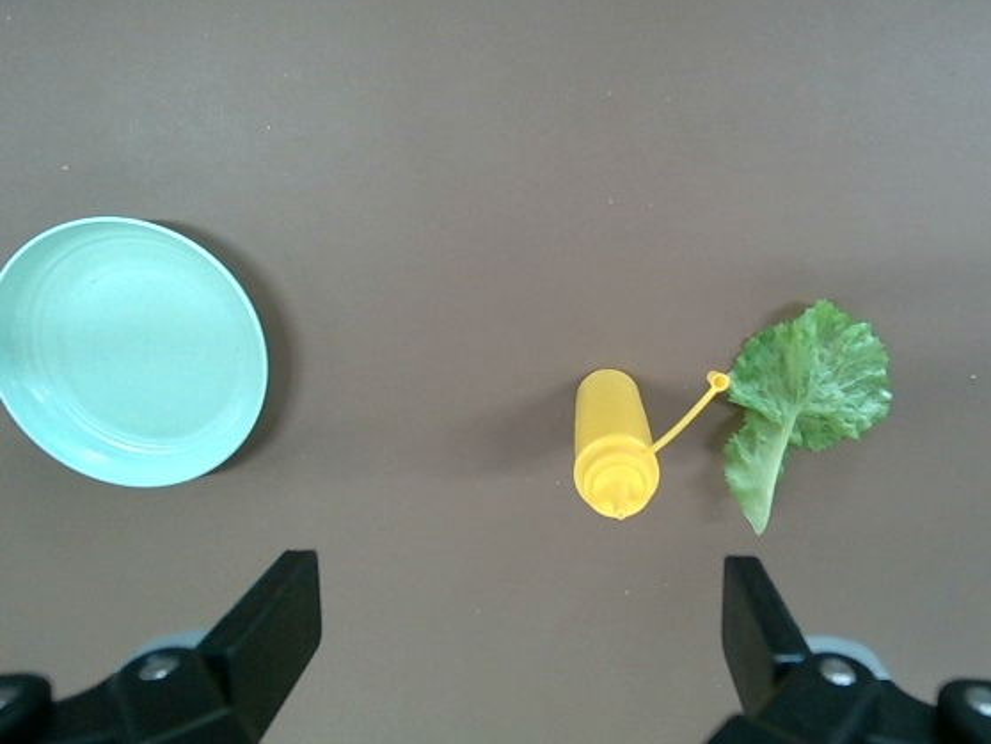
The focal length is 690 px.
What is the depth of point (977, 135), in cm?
47.9
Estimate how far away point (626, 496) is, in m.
0.367
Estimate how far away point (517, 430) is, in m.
0.525
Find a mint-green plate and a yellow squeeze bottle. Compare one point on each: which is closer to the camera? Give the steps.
Mint-green plate: pixel (132, 340), depth ≈ 50.3 cm
Yellow squeeze bottle: pixel (617, 464), depth ≈ 36.9 cm
Depths: 36.9 < 50.3
Answer: yellow squeeze bottle
